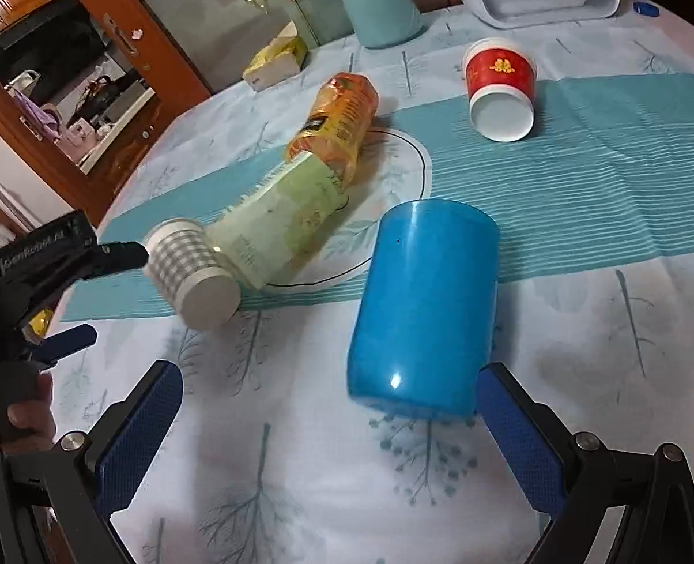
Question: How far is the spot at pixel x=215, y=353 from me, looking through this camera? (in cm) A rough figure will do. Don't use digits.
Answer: thirty-three centimetres

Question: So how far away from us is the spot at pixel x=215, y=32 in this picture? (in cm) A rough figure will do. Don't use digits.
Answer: seventy-two centimetres

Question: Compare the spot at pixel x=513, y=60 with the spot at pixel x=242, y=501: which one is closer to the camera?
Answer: the spot at pixel x=242, y=501

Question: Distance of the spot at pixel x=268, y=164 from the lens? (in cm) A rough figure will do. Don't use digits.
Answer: fifty centimetres

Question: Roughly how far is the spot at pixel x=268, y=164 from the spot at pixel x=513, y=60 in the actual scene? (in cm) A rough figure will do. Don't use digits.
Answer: thirty-six centimetres

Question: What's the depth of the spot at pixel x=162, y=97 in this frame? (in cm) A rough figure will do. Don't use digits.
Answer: eighty-seven centimetres

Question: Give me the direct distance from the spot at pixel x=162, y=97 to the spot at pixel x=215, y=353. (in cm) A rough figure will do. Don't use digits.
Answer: ninety-four centimetres

